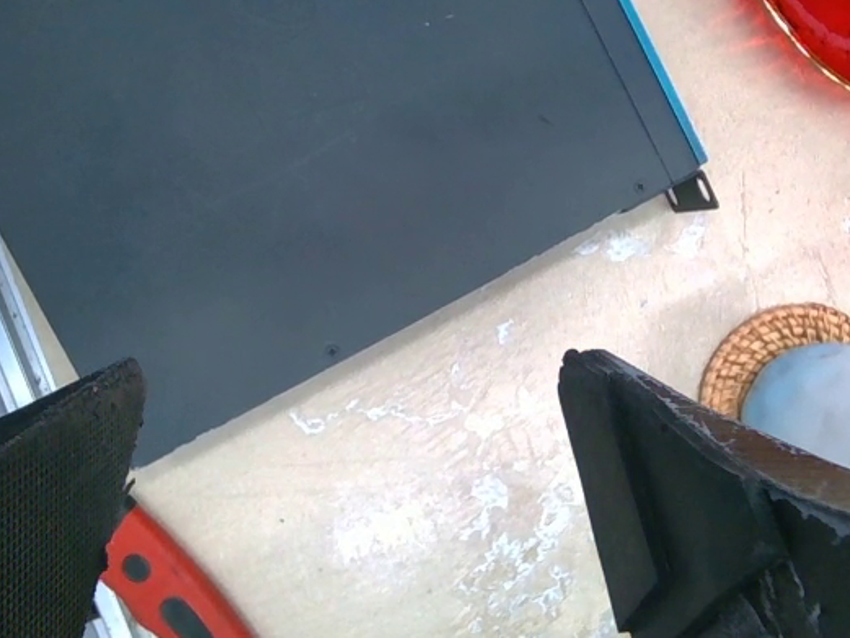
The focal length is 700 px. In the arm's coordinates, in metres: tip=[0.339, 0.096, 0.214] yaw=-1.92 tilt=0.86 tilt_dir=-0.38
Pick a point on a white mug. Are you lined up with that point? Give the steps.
White mug: at (834, 405)
Spot straight below the gripper: (363, 319)
Gap right in the picture ≈ 0.197 m
Gap up in the picture ≈ -0.033 m
Picture right, in the arm's axes = (cos(yaw), sin(yaw)) = (cos(-1.92), sin(-1.92)) = (-0.342, -0.940)
Picture up, in the arm's axes = (-sin(yaw), cos(yaw)) = (0.940, -0.342)
Move = gap right × picture right + gap up × picture up = 0.197 × (-0.342, -0.940) + (-0.033) × (0.940, -0.342) = (-0.098, -0.174) m
Goal = tip + move = (0.339, 0.096) + (-0.098, -0.174) = (0.241, -0.078) m
Distance to move = √((-0.098)² + (-0.174)²) = 0.200 m
Lined up (within 0.02 m)? 0.200 ≥ 0.02, so no
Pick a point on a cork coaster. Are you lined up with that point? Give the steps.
Cork coaster: at (790, 327)
Spot straight below the gripper: (363, 319)
Gap right in the picture ≈ 0.220 m
Gap up in the picture ≈ -0.006 m
Picture right, in the arm's axes = (cos(yaw), sin(yaw)) = (cos(-1.92), sin(-1.92)) = (-0.342, -0.940)
Picture up, in the arm's axes = (-sin(yaw), cos(yaw)) = (0.940, -0.342)
Move = gap right × picture right + gap up × picture up = 0.220 × (-0.342, -0.940) + (-0.006) × (0.940, -0.342) = (-0.081, -0.205) m
Goal = tip + move = (0.339, 0.096) + (-0.081, -0.205) = (0.258, -0.109) m
Distance to move = √((-0.081)² + (-0.205)²) = 0.220 m
Lined up (within 0.02 m)? 0.220 ≥ 0.02, so no
